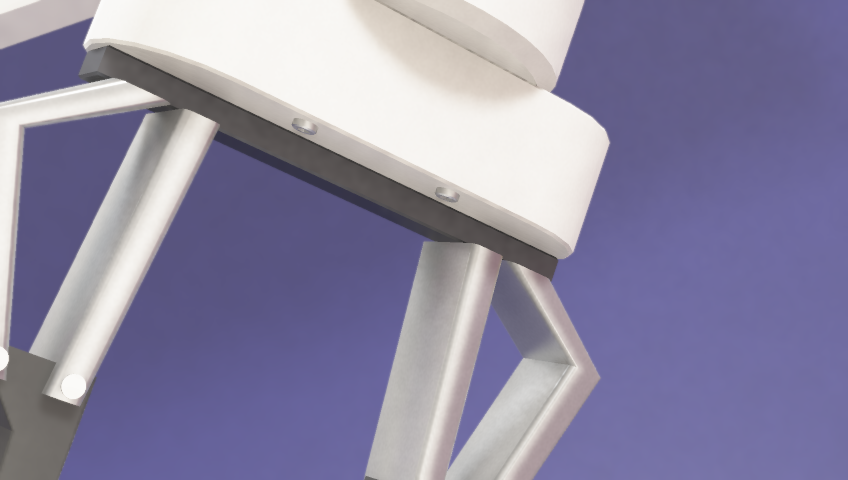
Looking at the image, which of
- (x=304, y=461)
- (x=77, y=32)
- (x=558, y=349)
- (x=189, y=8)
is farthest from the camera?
(x=77, y=32)

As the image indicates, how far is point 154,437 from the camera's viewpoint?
56.40 inches

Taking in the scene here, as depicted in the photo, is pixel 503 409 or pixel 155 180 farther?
pixel 503 409

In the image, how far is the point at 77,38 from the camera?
1.64 meters

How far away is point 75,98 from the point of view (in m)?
0.28

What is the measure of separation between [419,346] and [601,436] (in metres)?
1.13

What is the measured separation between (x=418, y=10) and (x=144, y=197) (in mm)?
62

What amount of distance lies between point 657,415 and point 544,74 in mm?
1163

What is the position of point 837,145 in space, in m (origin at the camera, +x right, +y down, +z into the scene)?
(0.420, -0.096, 1.577)

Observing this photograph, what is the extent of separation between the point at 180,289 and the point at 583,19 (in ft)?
1.69

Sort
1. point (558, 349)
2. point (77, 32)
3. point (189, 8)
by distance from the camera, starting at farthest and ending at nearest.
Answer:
point (77, 32) > point (558, 349) > point (189, 8)

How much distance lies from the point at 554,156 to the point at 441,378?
0.167 feet

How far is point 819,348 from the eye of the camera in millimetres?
1472

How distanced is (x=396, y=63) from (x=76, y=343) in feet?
0.26

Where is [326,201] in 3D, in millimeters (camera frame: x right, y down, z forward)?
(-97, -38, 1549)

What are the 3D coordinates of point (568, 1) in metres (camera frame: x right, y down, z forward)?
(0.029, -0.047, 0.309)

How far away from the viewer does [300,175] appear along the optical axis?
1.030 ft

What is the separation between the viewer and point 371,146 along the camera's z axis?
0.30 metres

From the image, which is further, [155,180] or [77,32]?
[77,32]

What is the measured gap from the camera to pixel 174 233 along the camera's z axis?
1.53 meters

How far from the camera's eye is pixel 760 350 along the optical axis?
4.828 ft

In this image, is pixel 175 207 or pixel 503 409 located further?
pixel 503 409

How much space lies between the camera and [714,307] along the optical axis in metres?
1.49
